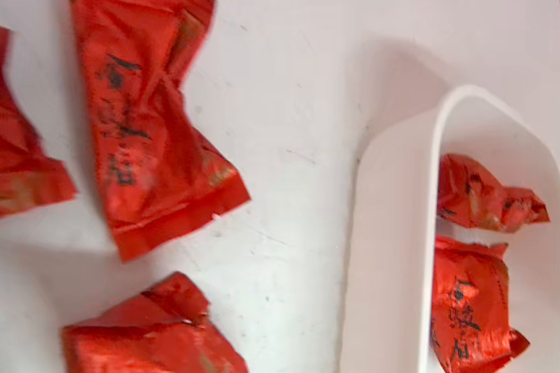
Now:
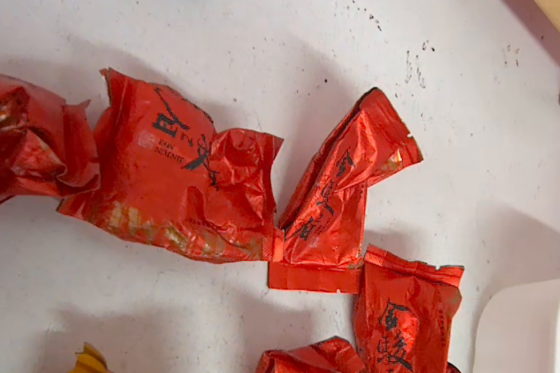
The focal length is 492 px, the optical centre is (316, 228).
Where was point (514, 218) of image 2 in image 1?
[391, 69]
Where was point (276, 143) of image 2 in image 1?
[2, 39]
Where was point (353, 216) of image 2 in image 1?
[168, 115]
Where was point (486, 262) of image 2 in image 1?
[364, 129]
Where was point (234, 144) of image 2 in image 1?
out of view
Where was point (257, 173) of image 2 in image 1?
out of view
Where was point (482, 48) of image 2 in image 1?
out of view
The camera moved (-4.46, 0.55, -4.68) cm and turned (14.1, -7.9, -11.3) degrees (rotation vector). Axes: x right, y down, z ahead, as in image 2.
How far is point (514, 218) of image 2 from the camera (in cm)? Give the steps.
Same point in image 1: (391, 69)
Lens distortion: small, but non-square pixels can throw off triangulation
Estimated depth ≈ 36.8 cm
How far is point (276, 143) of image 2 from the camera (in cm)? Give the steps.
Same point in image 1: (2, 39)
Lens distortion: small, but non-square pixels can throw off triangulation
Estimated depth ≈ 21.0 cm
